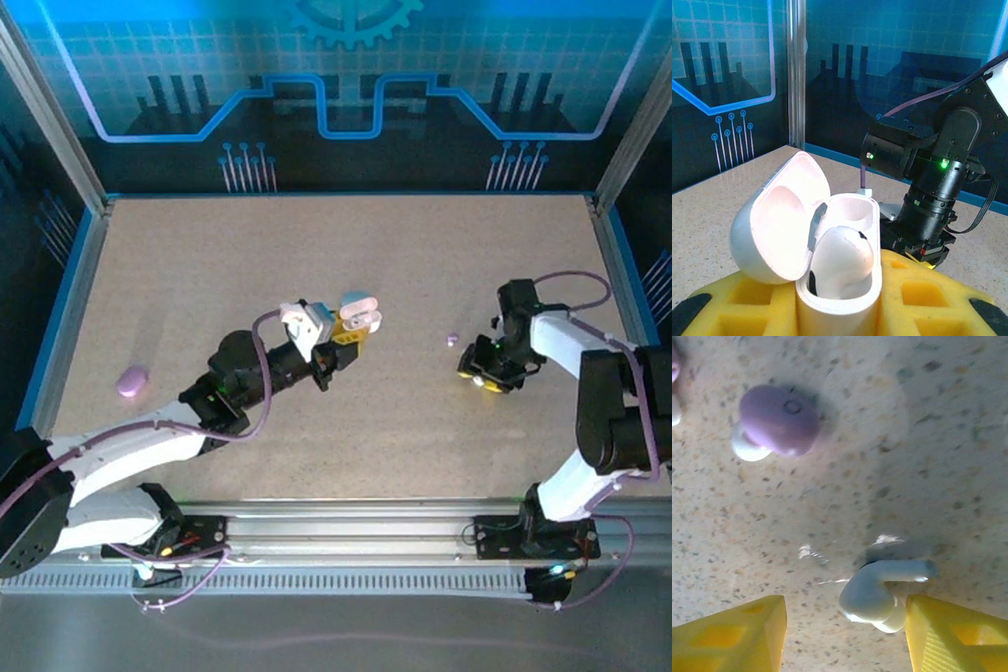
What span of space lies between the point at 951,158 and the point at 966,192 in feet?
1.43

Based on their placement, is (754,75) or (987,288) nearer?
(987,288)

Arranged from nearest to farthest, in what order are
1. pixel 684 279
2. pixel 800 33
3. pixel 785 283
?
pixel 785 283 → pixel 684 279 → pixel 800 33

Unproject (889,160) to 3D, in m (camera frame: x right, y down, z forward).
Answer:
(0.059, -0.010, 0.329)

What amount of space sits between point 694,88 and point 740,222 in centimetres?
61.8

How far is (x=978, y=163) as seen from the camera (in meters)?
0.30

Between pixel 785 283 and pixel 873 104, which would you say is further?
pixel 873 104

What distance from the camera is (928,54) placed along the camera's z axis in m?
0.61

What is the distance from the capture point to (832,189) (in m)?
0.63

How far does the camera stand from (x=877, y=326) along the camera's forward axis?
2.64 inches

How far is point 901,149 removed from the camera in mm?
320

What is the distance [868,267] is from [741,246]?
0.109ft

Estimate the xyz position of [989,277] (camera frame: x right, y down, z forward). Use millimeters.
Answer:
(230, 170, 422)

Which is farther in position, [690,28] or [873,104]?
[873,104]

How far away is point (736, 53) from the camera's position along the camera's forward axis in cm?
63.8

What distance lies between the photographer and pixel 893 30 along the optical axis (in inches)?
24.88

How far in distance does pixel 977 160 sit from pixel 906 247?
4.97 inches

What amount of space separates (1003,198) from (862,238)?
26.32 inches

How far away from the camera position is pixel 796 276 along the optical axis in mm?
70

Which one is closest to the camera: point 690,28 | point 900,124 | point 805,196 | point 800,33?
point 805,196

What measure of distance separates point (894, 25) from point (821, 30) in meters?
0.21

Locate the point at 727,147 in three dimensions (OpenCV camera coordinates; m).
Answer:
(-0.289, -0.053, 0.694)

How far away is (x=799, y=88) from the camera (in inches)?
31.99
